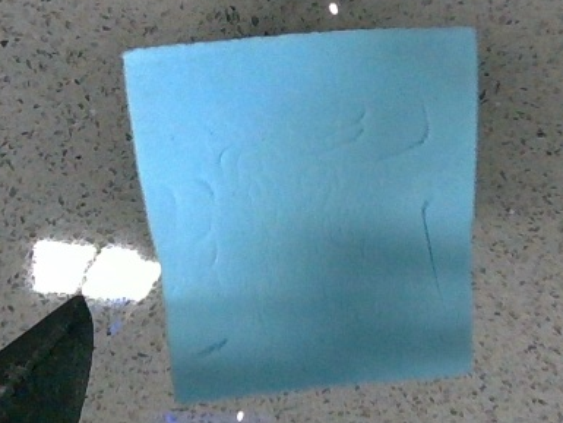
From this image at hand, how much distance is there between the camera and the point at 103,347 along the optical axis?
213mm

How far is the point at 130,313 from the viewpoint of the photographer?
21.3cm

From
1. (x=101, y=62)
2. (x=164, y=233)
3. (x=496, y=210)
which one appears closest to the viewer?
(x=164, y=233)

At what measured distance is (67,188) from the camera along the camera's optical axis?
205 mm

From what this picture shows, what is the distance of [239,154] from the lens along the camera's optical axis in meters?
0.094

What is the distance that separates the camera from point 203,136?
0.307 ft

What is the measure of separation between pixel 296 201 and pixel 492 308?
0.160 m

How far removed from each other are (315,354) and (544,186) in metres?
0.162

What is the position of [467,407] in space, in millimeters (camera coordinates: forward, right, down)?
(232, 74, 78)

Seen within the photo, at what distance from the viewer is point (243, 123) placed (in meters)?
0.094

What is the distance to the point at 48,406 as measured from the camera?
84 mm

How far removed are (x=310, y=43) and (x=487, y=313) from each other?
16.6 cm

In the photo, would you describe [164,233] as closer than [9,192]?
Yes

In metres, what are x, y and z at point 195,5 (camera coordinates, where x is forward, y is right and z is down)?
(0.203, -0.030, -0.072)

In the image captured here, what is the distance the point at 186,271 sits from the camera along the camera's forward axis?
3.74 inches

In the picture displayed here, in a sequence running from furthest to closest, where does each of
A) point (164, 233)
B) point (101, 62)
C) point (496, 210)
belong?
point (496, 210), point (101, 62), point (164, 233)

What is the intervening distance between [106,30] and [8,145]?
0.171 ft

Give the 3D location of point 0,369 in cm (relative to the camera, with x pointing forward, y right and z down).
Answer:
(7.8, -3.8, 2.1)

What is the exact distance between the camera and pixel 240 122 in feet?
0.309

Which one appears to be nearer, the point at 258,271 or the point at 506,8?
the point at 258,271

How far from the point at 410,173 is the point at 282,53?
2.9cm

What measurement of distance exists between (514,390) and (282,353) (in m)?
0.170
